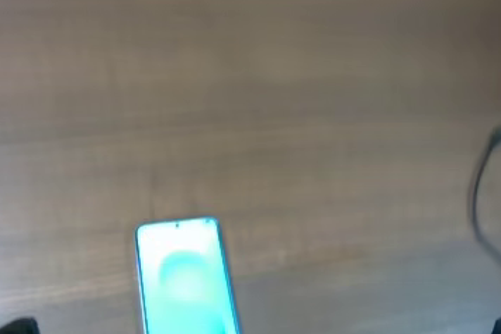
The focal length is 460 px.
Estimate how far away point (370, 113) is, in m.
0.508
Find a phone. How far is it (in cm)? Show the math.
Location: (190, 326)
Edge pixels: (143, 324), (234, 312)
Apparent span = √((234 − 143)² + (324 − 312)²) = 92 px
True span ≈ 6.9 cm
Depth = focal length × true span / apparent span = 460 × 6.9 / 92 = 34.5 cm
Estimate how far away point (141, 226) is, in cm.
38.0
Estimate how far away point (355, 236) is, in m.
0.433
